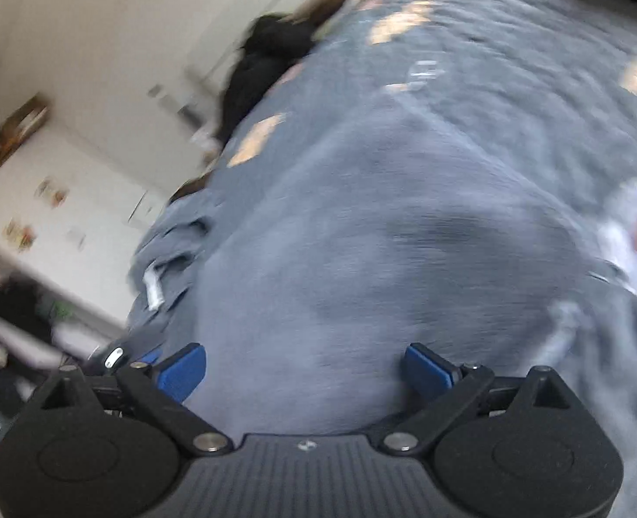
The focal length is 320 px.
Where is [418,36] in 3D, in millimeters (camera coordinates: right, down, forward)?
(187, -413, 478)

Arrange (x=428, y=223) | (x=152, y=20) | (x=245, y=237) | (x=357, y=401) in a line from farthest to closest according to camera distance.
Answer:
(x=152, y=20)
(x=245, y=237)
(x=428, y=223)
(x=357, y=401)

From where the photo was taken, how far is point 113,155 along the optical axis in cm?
211.0

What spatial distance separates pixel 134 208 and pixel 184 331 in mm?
2079

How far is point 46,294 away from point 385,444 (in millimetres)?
2272

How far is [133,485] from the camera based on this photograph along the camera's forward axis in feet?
0.123

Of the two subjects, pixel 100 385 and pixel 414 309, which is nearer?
pixel 100 385

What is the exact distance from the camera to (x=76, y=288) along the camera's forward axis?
5.268ft

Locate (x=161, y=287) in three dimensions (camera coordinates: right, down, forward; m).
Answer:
(-0.317, 0.055, 0.603)

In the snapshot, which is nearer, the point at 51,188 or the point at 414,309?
the point at 414,309

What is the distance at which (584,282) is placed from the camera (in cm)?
9.7

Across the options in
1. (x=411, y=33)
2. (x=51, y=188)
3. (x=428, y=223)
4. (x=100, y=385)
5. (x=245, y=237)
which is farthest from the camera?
(x=51, y=188)

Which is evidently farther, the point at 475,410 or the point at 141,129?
the point at 141,129

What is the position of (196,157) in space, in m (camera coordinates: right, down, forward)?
(-0.875, -0.742, 2.146)

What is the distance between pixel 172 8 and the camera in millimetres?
1309

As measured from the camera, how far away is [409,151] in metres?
0.228

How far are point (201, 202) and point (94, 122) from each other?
205.5 centimetres

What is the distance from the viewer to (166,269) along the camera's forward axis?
613 millimetres

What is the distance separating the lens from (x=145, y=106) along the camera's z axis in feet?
5.987

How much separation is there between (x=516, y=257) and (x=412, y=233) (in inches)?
2.72

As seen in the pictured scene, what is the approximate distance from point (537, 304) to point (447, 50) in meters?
0.425

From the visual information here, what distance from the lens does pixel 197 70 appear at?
158.6 centimetres

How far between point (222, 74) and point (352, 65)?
1300 millimetres
